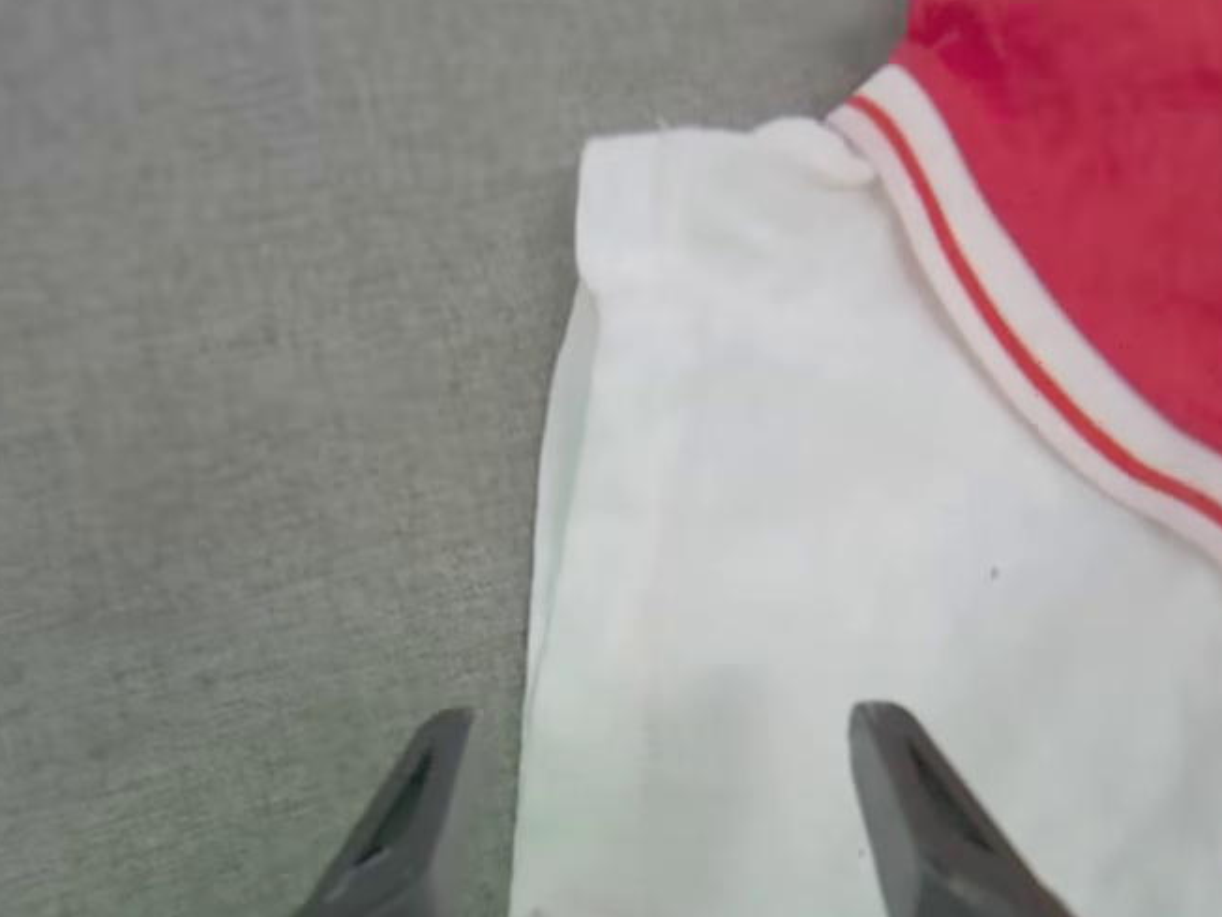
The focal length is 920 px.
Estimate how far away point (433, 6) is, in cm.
16.2
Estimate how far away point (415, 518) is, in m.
0.137
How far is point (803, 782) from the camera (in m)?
0.134
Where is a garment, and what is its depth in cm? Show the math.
Location: (823, 541)
Edges: (532, 595), (1184, 544)
Size in the image = √((1184 − 532)² + (595 − 544)²) = 654 px
Real size ≈ 10.2 cm
Depth = focal length × real size ÷ size in the image = 920 × 10.2 ÷ 654 = 14.3 cm
